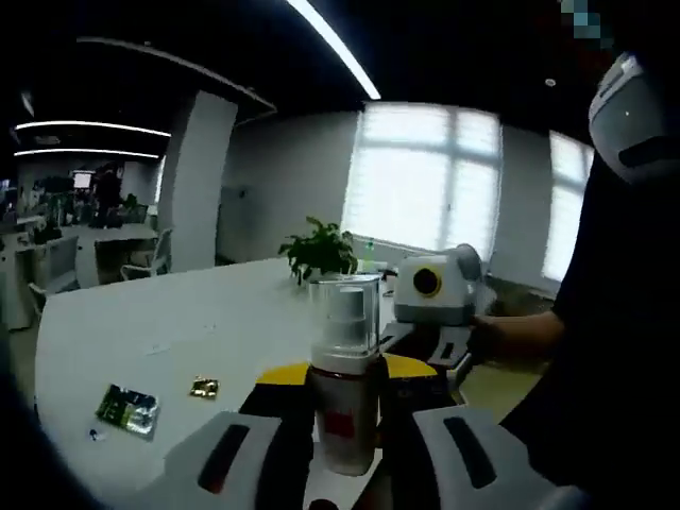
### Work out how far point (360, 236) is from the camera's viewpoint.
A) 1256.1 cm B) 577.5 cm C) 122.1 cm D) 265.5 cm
D

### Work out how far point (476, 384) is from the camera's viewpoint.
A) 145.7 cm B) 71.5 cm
A

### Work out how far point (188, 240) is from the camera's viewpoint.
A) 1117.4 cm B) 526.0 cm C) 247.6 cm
C

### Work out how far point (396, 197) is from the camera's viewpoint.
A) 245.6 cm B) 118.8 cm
A

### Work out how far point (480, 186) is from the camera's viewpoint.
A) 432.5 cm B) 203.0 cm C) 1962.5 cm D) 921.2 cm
B

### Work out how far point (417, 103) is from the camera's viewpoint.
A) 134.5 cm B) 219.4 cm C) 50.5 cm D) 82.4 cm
B

